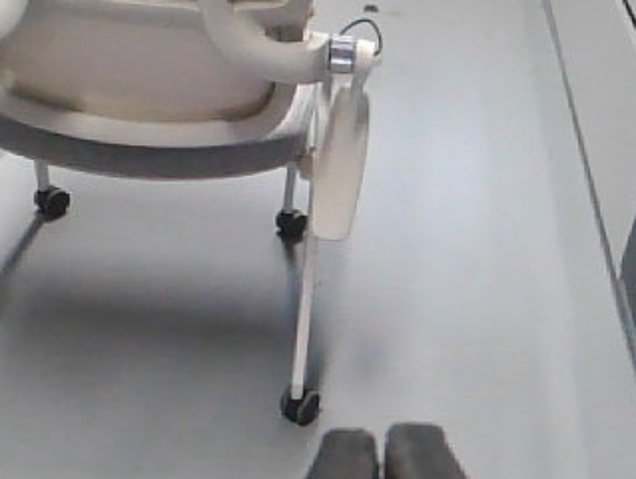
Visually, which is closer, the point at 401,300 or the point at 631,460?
the point at 631,460

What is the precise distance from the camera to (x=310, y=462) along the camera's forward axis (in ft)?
4.529

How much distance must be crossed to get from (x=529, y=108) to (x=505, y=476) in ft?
4.374

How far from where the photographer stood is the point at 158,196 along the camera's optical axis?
1946 millimetres

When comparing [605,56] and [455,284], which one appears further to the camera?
[605,56]

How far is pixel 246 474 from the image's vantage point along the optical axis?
1.351 m

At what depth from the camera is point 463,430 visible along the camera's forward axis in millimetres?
1460

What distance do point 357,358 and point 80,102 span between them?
624 millimetres

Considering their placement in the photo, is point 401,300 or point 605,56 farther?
point 605,56

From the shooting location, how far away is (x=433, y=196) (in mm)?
2055

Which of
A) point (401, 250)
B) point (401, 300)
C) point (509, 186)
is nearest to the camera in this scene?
point (401, 300)

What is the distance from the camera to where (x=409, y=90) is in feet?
8.237

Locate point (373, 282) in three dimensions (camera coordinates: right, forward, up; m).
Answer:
(0.101, 1.764, -0.077)

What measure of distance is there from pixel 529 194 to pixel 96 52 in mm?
1201

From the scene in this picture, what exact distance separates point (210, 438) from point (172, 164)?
0.409 meters

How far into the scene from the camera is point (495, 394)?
1539 millimetres

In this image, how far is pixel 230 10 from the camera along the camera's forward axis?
1073 mm

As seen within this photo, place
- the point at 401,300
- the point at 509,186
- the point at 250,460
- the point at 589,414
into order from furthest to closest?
the point at 509,186 → the point at 401,300 → the point at 589,414 → the point at 250,460

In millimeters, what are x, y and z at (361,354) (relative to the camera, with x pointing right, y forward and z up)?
(71, 1592, -187)

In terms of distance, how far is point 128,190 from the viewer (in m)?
1.954

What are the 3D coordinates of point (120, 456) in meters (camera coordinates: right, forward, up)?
(-0.268, 1.358, -0.295)

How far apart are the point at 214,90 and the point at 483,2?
2.196m

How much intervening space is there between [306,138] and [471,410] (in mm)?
505
